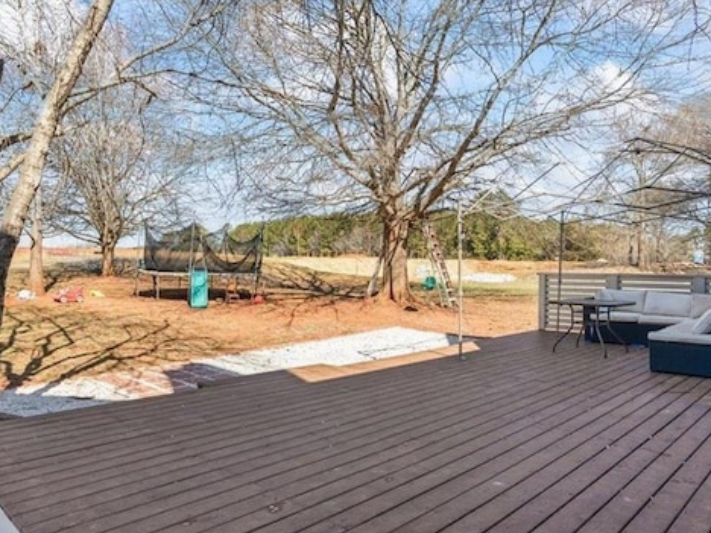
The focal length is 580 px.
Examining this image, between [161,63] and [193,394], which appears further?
[161,63]

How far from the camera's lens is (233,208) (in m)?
11.8

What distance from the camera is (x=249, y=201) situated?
458 inches

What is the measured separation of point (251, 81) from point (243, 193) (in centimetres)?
242

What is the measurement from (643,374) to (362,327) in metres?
6.11

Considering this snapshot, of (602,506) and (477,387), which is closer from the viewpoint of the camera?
(602,506)

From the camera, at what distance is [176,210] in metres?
18.4

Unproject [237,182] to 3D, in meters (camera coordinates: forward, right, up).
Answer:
(10.67, -2.18, 1.55)

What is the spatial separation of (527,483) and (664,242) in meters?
21.6

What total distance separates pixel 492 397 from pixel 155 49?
3924 millimetres

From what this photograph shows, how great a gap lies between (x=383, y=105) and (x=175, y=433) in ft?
26.9

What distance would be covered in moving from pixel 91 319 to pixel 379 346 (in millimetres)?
5623

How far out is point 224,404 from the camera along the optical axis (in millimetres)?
4259

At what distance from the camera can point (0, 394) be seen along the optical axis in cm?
565

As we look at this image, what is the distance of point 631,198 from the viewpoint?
732 inches

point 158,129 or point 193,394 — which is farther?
point 158,129

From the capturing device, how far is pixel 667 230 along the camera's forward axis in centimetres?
2026

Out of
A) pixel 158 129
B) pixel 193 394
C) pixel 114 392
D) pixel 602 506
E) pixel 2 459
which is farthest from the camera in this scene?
pixel 158 129

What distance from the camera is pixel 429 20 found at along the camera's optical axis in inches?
379

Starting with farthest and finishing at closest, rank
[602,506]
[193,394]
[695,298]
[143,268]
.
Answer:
[143,268]
[695,298]
[193,394]
[602,506]

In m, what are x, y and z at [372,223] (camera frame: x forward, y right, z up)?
(15.21, 0.46, 1.12)

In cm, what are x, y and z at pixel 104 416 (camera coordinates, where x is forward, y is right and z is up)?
(387, -168, -100)

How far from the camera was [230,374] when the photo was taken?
6495mm
